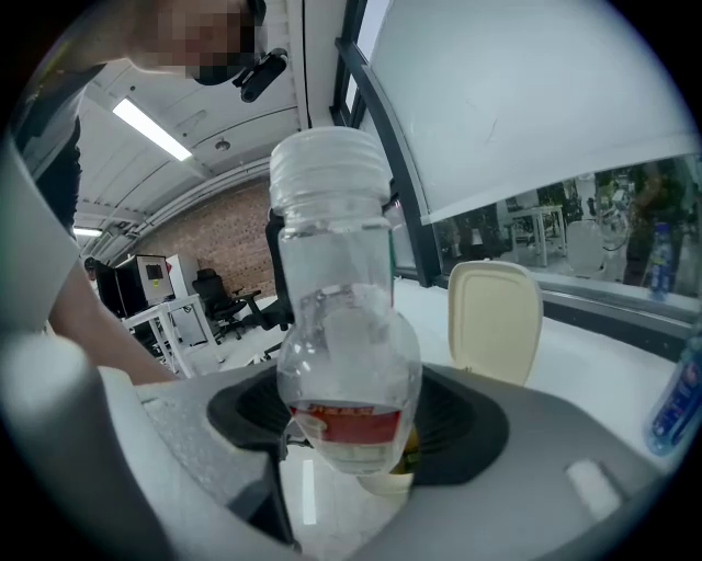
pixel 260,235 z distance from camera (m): 2.65
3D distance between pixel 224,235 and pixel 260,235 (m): 0.72
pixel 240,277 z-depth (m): 2.67
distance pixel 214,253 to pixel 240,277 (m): 0.70
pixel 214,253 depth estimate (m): 2.52
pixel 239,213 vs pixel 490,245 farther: pixel 239,213
